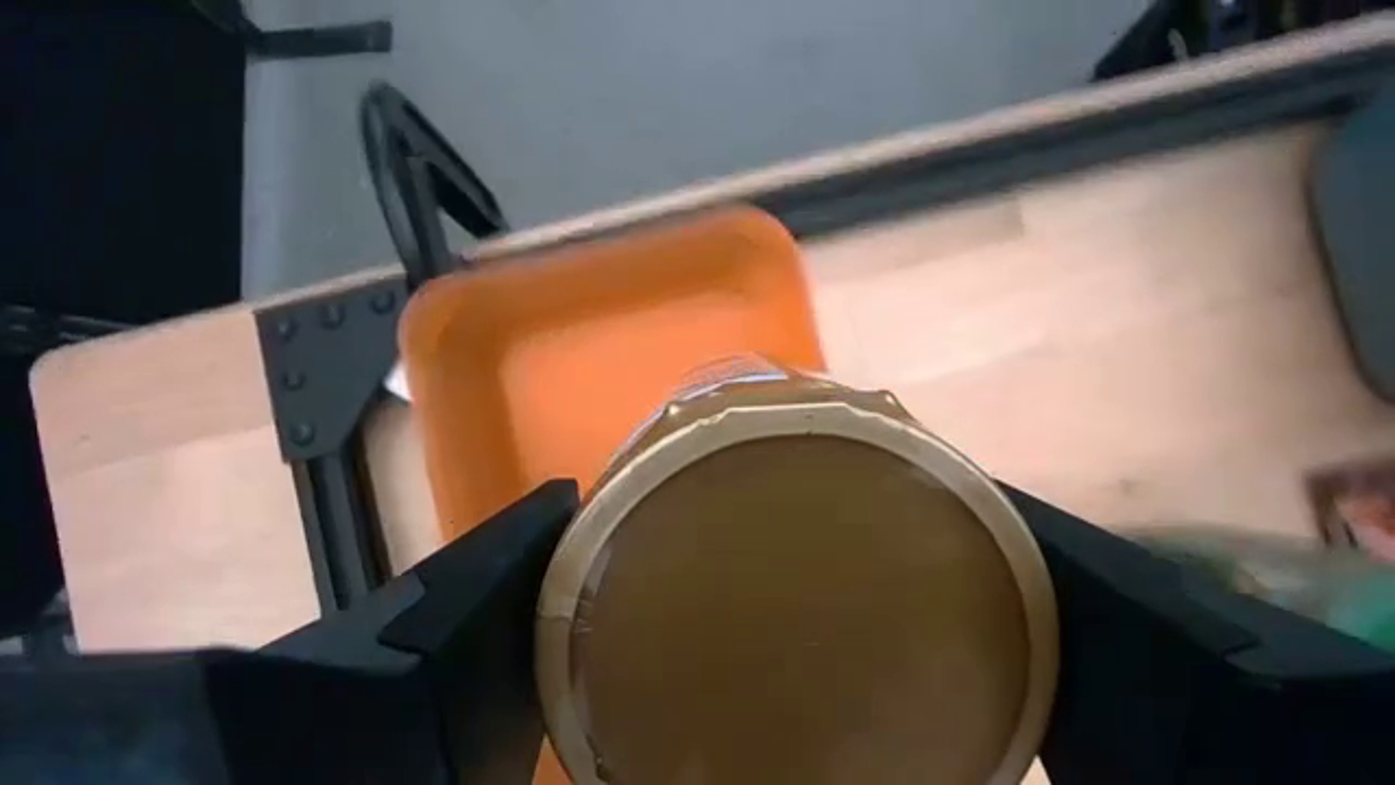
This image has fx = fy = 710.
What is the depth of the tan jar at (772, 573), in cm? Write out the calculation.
True size ~ 5.6 cm
Opposite edges: (548, 573), (1047, 573)
Size in pixels = 1047 - 548 = 499 px
Distance from the camera = focal length * true size / size in pixels = 710 * 5.6 / 499 = 8.0 cm
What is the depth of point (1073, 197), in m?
0.277
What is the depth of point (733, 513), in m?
0.080
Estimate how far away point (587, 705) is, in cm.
8.0
